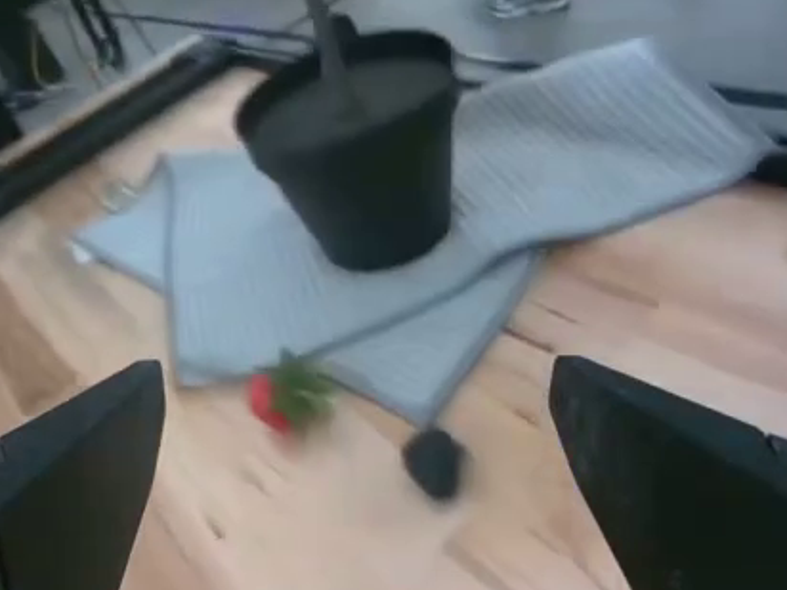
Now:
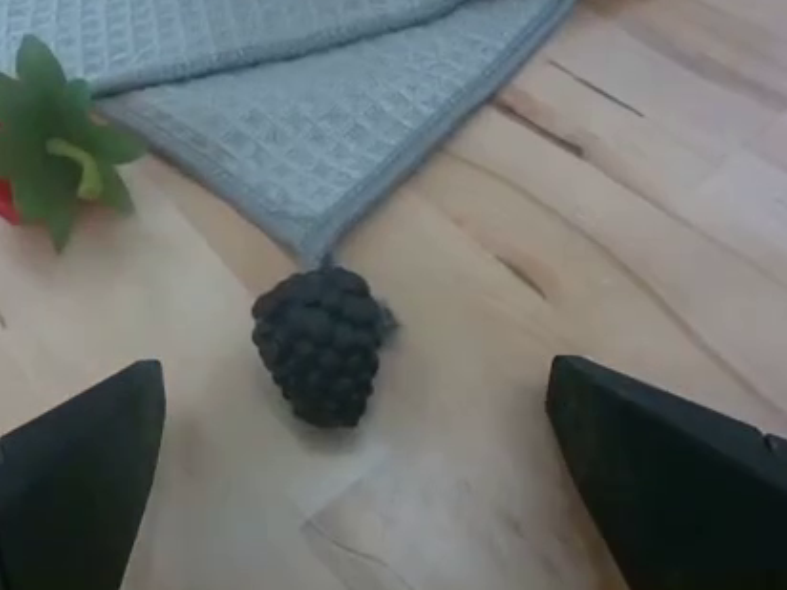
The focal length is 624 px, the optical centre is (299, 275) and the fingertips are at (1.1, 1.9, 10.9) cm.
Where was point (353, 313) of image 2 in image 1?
[443, 447]
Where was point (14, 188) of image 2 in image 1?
[286, 415]
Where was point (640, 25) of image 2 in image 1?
[578, 271]
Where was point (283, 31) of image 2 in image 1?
[389, 307]
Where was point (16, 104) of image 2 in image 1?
[282, 377]
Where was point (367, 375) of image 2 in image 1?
[455, 473]
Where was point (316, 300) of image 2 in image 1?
[427, 445]
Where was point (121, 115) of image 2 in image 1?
[315, 367]
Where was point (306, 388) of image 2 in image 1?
[429, 483]
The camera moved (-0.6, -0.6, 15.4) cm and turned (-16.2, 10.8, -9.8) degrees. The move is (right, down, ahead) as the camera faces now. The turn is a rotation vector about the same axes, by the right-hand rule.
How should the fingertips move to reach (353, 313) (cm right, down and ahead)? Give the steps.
Same point in image 1: (443, 447)
Lens distortion: small
Corrected for the turn = (443, 447) rotated by (16.2, -10.8, 9.8) degrees = (305, 276)
Shift in x = 305 − 353 = -48 px
Pixels from centre = 305 − 299 = 6 px
Depth = (focal length × move right − pixels from centre × move ahead) ÷ shift = (624 × (-0.6) − 6 × 15.4) ÷ (-48) = (-374.4 − 92.4) ÷ (-48) = -466.8 ÷ (-48) = 9.7 cm
Right of the camera = (x − centre x) × depth ÷ focal length = (353 − 299) × 9.7 ÷ 624 = 0.8 cm
Down from the camera = (y − centre y) × depth ÷ focal length = (313 − 275) × 9.7 ÷ 624 = 0.6 cm
Offset = (right, down, depth) − fingertips = (0.8, 0.6, 9.7) − (1.1, 1.9, 10.9) = (-0.3, -1.3, -1.2) cm
Is that point where the fingertips would close? maybe
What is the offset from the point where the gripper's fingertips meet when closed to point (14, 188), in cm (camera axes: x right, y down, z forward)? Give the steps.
Same point in image 1: (286, 415)
Lens distortion: small
Corrected for the turn = (286, 415) rotated by (16.2, -10.8, 9.8) degrees = (159, 223)
Shift in x = 159 − 14 = 145 px
Pixels from centre = 159 − 299 = -140 px
Depth = (focal length × move right − pixels from centre × move ahead) ÷ shift = (624 × (-0.6) − (-140) × 15.4) ÷ 145 = (-374.4 − (-2156)) ÷ 145 = 1781.6 ÷ 145 = 12.3 cm
Right of the camera = (x − centre x) × depth ÷ focal length = (14 − 299) × 12.3 ÷ 624 = -5.6 cm
Down from the camera = (y − centre y) × depth ÷ focal length = (188 − 275) × 12.3 ÷ 624 = -1.7 cm
Offset = (right, down, depth) − fingertips = (-5.6, -1.7, 12.3) − (1.1, 1.9, 10.9) = (-6.7, -3.6, 1.4) cm
Is that point where the fingertips would close? no
